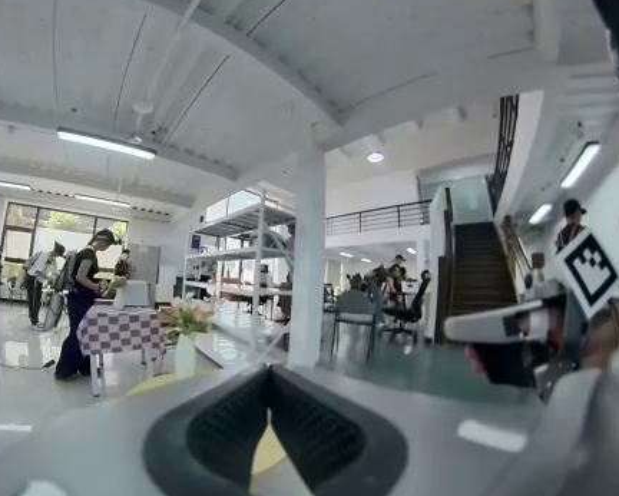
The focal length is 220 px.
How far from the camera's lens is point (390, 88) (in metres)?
1.820

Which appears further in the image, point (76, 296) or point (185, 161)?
point (185, 161)

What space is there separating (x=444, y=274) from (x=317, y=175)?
2.398m

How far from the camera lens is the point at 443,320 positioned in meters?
2.978

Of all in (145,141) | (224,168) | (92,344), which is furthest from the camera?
(224,168)

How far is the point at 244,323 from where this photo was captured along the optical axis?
2331mm

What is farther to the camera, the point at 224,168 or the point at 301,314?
the point at 224,168

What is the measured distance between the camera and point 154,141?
2.275 meters

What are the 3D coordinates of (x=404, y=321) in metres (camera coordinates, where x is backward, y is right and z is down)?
(-3.343, 1.560, 1.159)

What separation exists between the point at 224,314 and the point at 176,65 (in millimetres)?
2881

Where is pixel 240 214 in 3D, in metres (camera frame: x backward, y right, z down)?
(-2.287, -0.759, -0.382)

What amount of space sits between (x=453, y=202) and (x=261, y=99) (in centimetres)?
710.7

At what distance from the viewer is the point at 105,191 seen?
2948 mm

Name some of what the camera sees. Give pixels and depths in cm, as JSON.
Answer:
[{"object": "white pillar", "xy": [308, 263], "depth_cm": 211.4}, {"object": "vase", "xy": [184, 339], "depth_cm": 63.1}]

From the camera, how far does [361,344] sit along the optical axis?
9.925 ft

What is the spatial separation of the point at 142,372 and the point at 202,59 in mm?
3157

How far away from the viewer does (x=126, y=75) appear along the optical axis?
122.8cm

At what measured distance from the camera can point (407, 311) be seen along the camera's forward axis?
322.8cm
